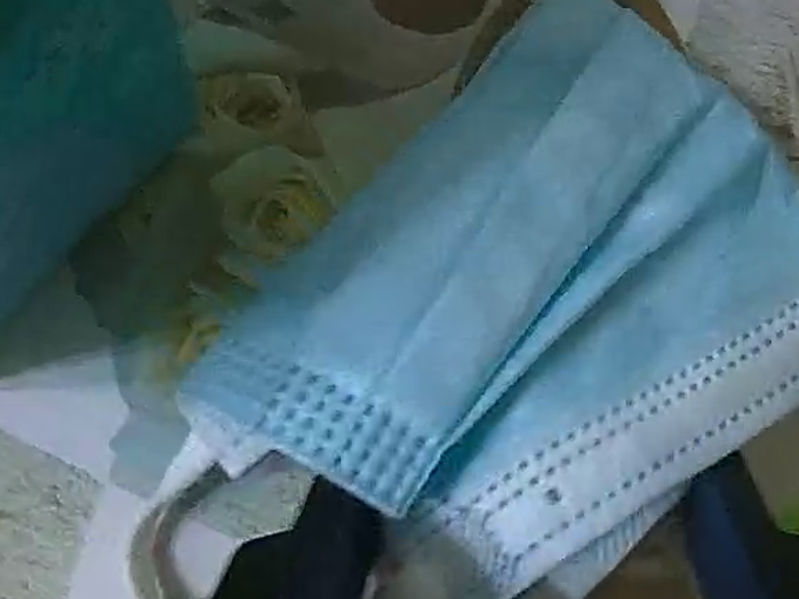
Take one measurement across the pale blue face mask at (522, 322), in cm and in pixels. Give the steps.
Actual size ≈ 5.8 cm
Edge pixels: (375, 180), (685, 480)
Apparent size = √((685 - 375)² + (480 - 180)²) = 431 px
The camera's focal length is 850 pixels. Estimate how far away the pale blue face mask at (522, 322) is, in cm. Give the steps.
Distance = focal length × actual size / apparent size = 850 × 5.8 / 431 = 11.4 cm
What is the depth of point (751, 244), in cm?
11.8
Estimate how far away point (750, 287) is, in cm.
11.6
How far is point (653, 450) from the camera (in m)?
0.108
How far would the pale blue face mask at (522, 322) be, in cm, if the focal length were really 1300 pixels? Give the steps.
Distance = focal length × actual size / apparent size = 1300 × 5.8 / 431 = 17.5 cm
